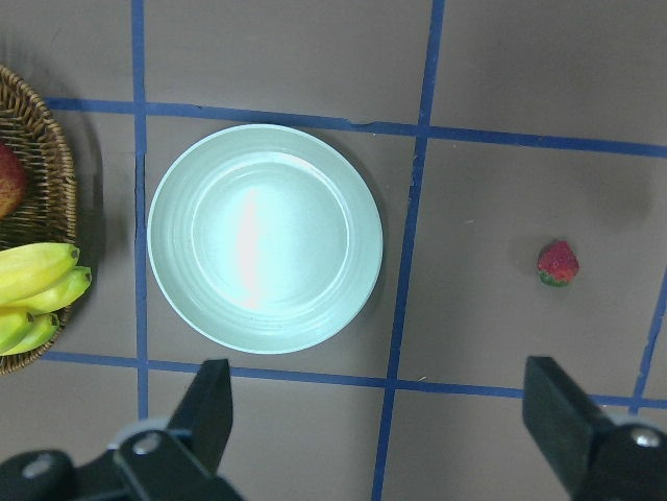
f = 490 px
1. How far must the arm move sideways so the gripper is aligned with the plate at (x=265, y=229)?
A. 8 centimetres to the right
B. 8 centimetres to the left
B.
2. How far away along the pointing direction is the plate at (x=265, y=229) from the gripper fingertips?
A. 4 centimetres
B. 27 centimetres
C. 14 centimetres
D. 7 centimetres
B.
